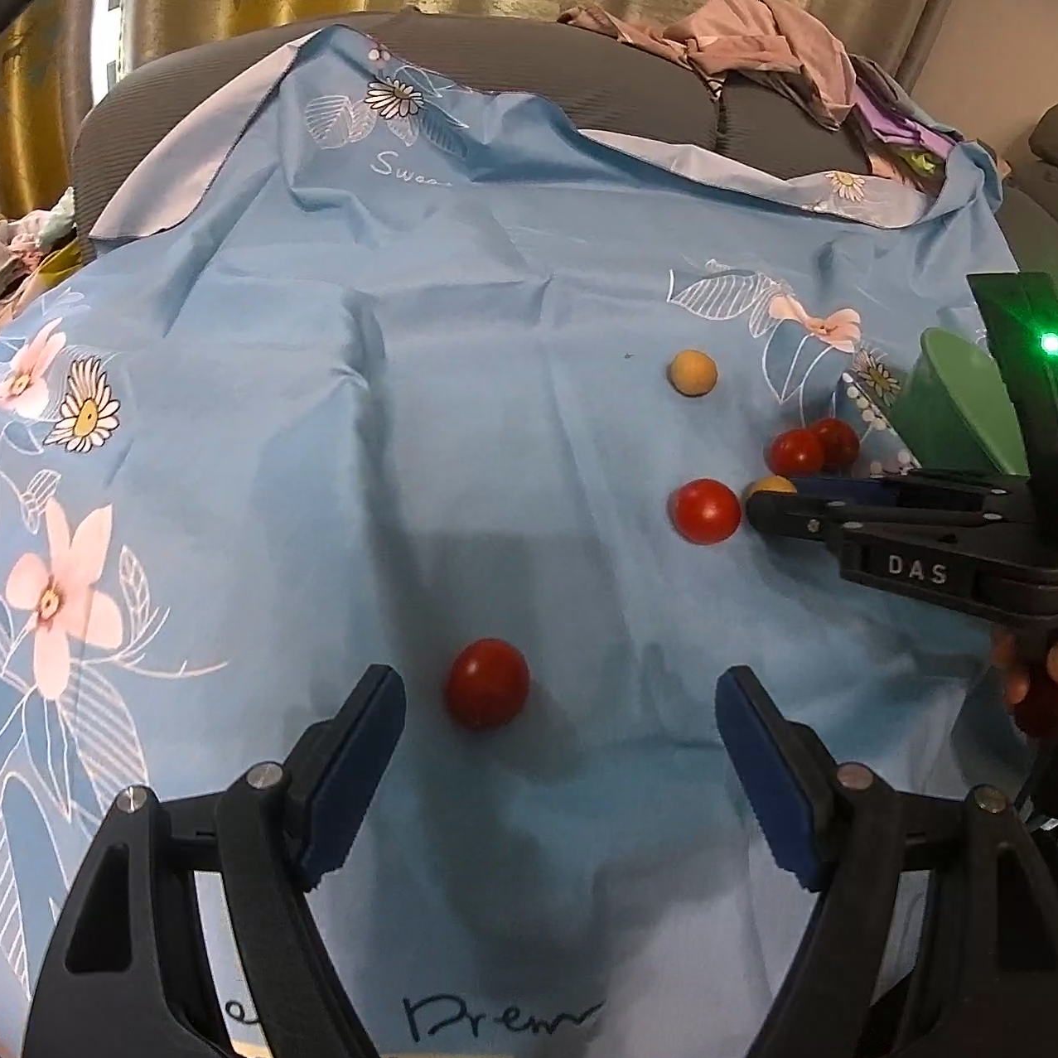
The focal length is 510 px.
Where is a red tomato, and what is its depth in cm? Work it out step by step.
Position in the image: (486, 683)
Edge pixels: (473, 730), (503, 640)
Apparent span = √((503 - 473)² + (730 - 640)²) = 95 px
True span ≈ 3.0 cm
Depth = focal length × true span / apparent span = 510 × 3.0 / 95 = 16.1 cm
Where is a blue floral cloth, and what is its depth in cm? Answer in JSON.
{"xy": [398, 432], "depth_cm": 21.7}
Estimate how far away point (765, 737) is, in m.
0.085
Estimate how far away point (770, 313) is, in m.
0.307
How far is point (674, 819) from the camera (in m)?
0.142
